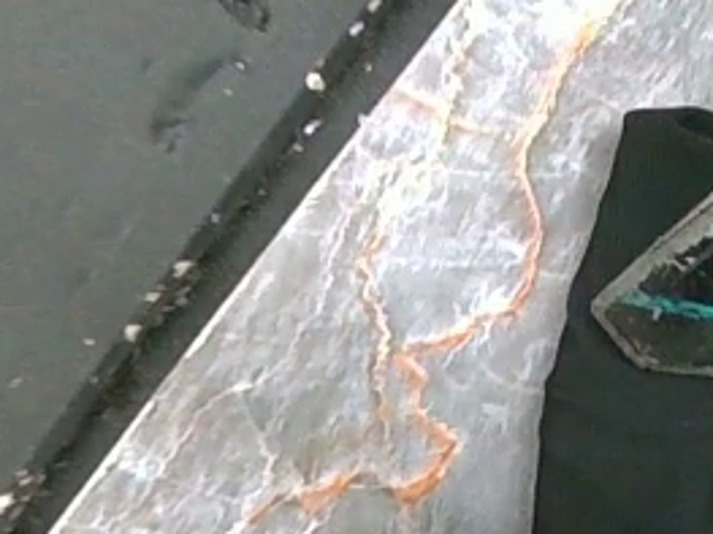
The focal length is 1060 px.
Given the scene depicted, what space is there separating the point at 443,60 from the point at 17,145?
0.194 feet

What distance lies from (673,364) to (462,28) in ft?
0.186

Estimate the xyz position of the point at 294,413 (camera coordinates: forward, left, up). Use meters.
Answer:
(0.163, 0.009, -0.022)

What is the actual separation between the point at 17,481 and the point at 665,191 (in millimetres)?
105

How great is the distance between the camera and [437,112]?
0.520ft

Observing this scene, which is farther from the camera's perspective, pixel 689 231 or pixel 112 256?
pixel 112 256

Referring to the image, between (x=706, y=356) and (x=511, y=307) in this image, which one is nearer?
(x=706, y=356)

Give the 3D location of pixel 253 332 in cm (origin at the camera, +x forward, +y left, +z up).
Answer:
(16.1, 1.5, -1.0)

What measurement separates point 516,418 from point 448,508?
1.8cm

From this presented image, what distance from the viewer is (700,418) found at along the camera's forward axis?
160 millimetres

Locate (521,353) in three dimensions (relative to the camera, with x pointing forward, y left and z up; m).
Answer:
(0.163, -0.025, -0.013)

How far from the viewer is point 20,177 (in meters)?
0.157

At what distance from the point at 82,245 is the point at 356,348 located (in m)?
0.041

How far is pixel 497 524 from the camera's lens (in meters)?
0.165

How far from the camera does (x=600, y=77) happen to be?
15.8 cm

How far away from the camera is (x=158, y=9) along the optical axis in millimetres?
155

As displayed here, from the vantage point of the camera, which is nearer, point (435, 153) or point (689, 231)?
point (689, 231)

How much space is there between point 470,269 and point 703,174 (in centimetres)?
3.8

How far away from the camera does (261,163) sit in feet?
0.521

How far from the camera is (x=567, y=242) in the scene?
161 mm

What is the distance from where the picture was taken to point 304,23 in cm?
15.6
